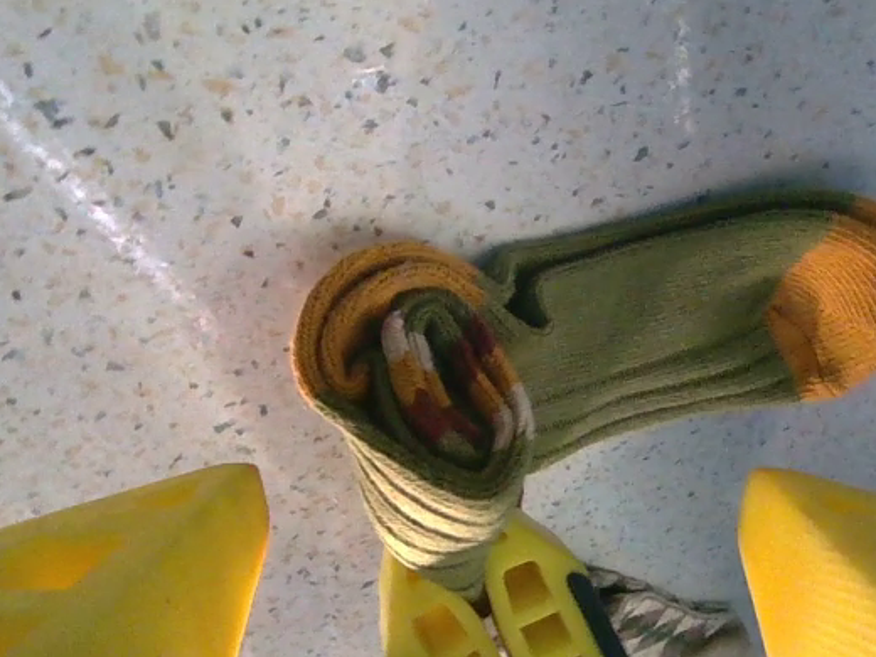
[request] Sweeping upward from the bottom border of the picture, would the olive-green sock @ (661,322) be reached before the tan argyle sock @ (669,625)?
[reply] no
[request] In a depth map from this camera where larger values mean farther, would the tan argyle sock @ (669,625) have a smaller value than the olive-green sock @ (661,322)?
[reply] no
